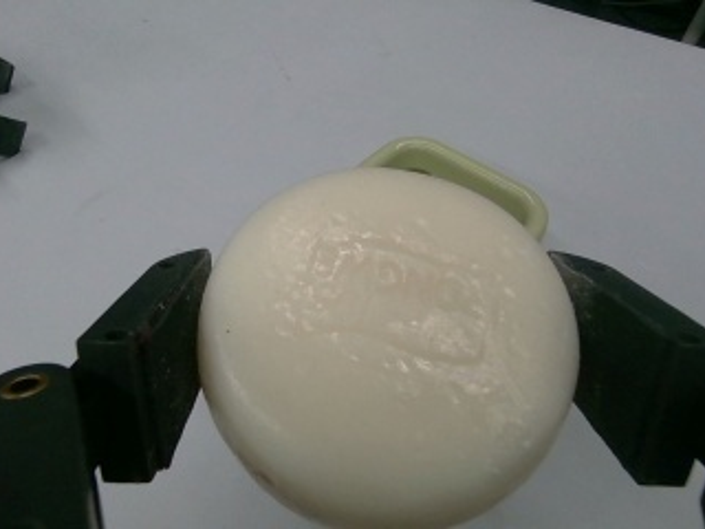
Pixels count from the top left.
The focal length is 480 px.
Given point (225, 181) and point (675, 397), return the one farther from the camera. point (225, 181)
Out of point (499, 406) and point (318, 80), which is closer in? point (499, 406)
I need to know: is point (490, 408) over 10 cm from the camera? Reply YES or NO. NO
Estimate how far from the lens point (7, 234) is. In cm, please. 25.3
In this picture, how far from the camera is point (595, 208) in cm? 24.4
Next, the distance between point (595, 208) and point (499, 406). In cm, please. 20.6
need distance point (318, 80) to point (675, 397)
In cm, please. 29.9
